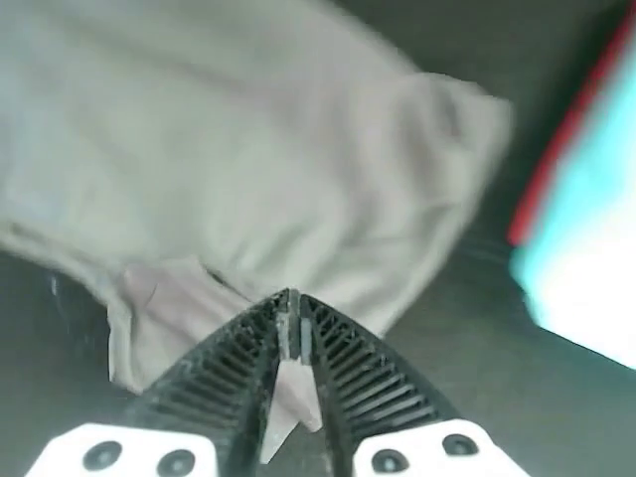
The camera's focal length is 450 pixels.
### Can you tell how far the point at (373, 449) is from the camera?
7.5 centimeters

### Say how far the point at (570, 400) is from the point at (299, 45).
23.7 centimeters

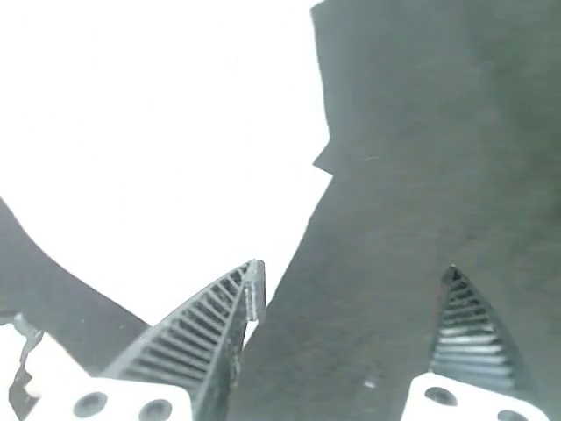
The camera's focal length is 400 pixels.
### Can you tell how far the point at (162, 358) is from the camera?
7.7 centimeters

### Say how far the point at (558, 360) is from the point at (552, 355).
0.4 centimeters

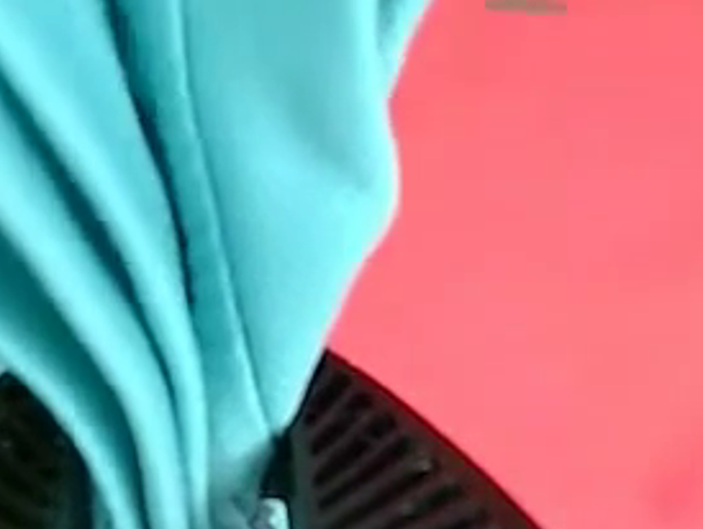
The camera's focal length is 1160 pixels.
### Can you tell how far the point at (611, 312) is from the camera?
20.2 centimeters

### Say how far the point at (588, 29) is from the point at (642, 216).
3.3 centimeters

